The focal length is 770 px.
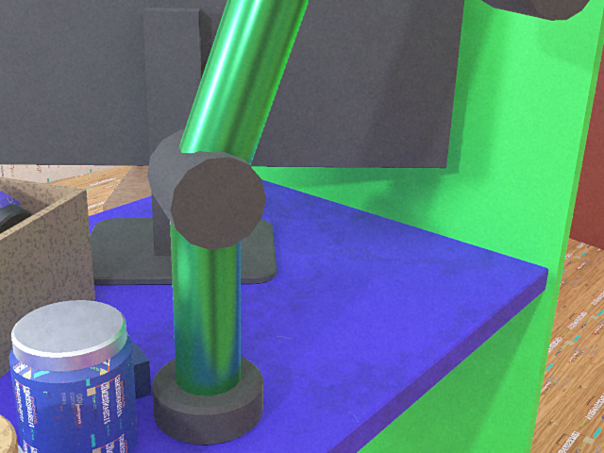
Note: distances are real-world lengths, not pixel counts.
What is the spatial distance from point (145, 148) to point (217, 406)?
370mm

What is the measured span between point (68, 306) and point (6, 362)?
0.146 metres

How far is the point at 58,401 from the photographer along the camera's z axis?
520 millimetres

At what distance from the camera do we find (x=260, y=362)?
2.300ft

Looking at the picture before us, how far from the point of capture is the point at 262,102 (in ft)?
1.713

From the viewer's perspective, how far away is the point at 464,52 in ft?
2.935

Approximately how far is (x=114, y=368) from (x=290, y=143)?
40.2cm

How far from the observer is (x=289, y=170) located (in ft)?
3.680

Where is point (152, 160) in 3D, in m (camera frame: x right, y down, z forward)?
(-0.108, -0.047, 0.562)

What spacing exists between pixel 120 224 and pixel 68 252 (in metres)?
0.221

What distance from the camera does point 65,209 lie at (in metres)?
0.727

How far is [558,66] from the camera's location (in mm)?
830

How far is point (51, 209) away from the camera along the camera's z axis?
70.5 cm

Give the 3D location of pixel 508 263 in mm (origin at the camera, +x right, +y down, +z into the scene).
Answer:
(245, 44, 913)

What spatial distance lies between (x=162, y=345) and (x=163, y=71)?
0.925 ft

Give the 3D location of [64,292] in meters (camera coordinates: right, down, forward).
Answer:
(-0.227, 0.063, 0.746)

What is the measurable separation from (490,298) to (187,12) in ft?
1.426

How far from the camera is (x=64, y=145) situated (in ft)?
2.788
